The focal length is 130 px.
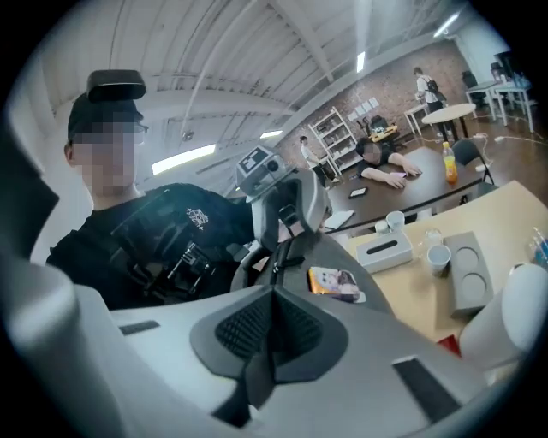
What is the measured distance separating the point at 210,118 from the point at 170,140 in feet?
2.894

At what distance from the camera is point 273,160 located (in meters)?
0.204

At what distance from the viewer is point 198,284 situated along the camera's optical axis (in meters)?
0.209

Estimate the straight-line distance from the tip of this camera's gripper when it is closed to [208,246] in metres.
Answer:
0.230

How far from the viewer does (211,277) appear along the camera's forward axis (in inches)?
9.17

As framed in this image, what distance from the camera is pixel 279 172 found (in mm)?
204

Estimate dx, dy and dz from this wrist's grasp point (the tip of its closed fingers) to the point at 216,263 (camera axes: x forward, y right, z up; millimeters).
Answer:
(151, -118, -49)

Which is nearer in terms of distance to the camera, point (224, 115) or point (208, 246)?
point (208, 246)

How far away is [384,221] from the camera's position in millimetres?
491

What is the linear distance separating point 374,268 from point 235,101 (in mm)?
2800

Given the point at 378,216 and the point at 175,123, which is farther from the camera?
the point at 175,123

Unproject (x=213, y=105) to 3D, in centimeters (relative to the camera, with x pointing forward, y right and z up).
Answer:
(150.7, -92.3, 173.3)

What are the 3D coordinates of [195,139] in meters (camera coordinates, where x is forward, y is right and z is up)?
(2.195, -1.618, 1.636)

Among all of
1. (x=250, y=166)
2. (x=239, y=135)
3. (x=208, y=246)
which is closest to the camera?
(x=250, y=166)

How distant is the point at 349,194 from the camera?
1.057 m

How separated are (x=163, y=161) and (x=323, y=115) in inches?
172.79

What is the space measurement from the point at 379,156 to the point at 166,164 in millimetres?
2769

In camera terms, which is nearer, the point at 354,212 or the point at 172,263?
the point at 172,263

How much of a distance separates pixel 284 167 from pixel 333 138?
14.974 ft

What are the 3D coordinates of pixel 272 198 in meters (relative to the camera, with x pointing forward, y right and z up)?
(0.200, -0.001, 0.029)

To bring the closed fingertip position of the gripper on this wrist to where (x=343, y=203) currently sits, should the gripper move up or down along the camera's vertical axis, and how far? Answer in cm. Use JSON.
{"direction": "up", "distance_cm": 17.3}

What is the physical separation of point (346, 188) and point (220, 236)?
4.259ft

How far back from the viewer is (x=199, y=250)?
0.787 ft

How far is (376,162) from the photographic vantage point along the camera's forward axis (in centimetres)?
105.6

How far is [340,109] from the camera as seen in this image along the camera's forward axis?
2980 millimetres

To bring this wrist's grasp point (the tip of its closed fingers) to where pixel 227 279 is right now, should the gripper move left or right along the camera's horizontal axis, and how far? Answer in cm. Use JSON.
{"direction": "left", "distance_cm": 9.3}

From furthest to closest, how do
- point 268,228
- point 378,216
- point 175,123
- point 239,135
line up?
point 239,135 → point 175,123 → point 378,216 → point 268,228
